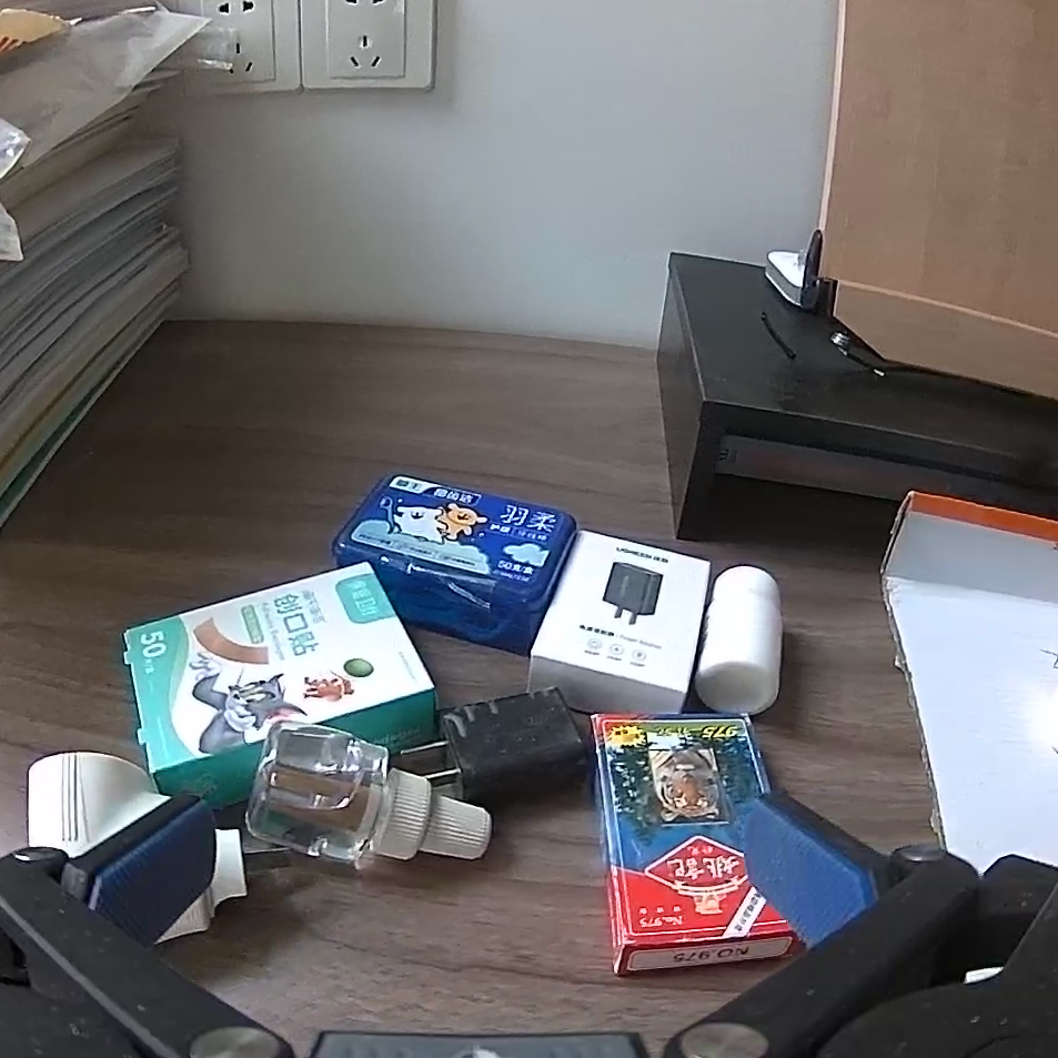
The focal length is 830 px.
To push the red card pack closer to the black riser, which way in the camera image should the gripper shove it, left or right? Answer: Right
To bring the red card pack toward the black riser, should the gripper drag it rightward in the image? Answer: Yes
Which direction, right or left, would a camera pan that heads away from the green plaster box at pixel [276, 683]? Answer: Right
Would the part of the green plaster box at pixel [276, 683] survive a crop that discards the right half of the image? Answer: Yes
